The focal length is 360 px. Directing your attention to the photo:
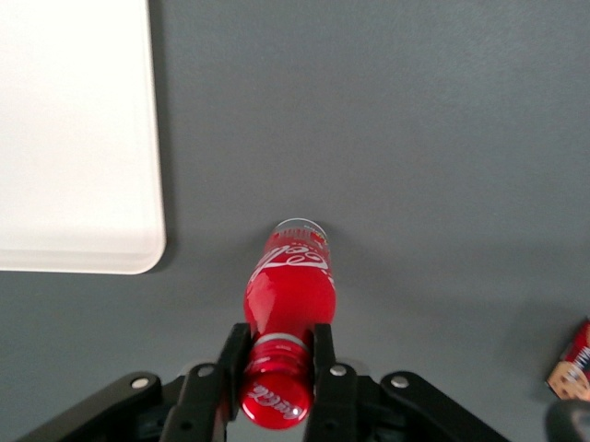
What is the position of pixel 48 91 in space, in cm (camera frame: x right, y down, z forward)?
(-20.6, -10.7, 28.9)

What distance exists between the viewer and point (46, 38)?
280 millimetres

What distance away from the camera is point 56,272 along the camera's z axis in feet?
1.068

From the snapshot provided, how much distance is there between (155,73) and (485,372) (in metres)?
0.395

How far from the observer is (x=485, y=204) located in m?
0.298

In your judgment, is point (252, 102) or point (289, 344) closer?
point (289, 344)

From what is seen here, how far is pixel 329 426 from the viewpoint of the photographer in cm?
7.7

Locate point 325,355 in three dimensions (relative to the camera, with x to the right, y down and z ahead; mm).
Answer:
(9, 46, 122)

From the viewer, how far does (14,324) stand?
340 mm

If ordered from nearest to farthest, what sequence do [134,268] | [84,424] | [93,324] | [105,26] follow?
[84,424], [105,26], [134,268], [93,324]

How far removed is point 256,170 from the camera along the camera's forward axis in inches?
11.76

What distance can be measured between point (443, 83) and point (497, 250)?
14.8cm

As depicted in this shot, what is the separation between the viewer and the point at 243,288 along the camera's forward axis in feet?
1.057

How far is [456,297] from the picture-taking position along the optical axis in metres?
0.317

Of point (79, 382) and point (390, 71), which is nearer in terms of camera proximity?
point (390, 71)

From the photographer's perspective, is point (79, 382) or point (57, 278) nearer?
point (57, 278)

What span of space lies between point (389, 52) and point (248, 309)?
0.724 feet

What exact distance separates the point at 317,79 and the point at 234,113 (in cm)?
7.2

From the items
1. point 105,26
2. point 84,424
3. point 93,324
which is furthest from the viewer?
point 93,324

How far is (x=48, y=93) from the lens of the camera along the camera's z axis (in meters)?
0.290

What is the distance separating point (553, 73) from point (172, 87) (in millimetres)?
301

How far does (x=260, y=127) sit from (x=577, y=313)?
0.325m

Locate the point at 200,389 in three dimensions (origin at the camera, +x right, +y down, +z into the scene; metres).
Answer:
(-0.028, 0.048, 0.100)
